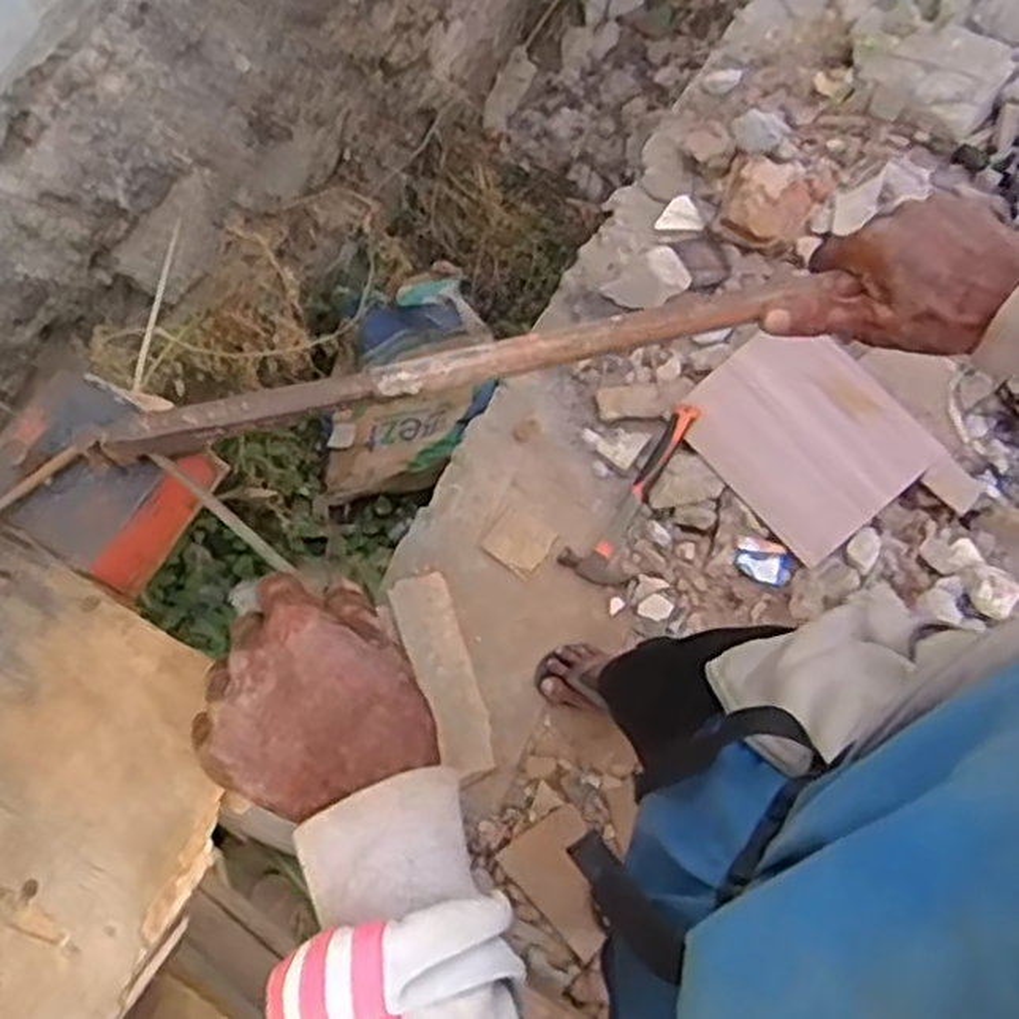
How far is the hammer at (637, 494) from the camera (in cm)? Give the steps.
Edges: (699, 412), (573, 571)
Real size parallel to the image plane ≈ 33.2 cm
Size in the image = √((699 − 573)² + (571 − 412)²) = 203 px
Focal length ≈ 950 px
Distance from the camera = focal length × real size ÷ size in the image = 950 × 33.2 ÷ 203 = 155.4 cm
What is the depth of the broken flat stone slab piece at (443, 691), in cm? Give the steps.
Edges: (411, 576), (478, 778)
Real size parallel to the image plane ≈ 33.7 cm
Size in the image = √((478 − 411)² + (778 − 576)²) = 213 px
Distance from the camera = focal length × real size ÷ size in the image = 950 × 33.7 ÷ 213 = 150.3 cm
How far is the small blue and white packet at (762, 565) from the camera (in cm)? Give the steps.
Edges: (734, 555), (792, 568)
Real size parallel to the image plane ≈ 9.3 cm
Size in the image = √((792 − 734)² + (568 − 555)²) = 59 px
Distance from the camera = focal length × real size ÷ size in the image = 950 × 9.3 ÷ 59 = 149.7 cm
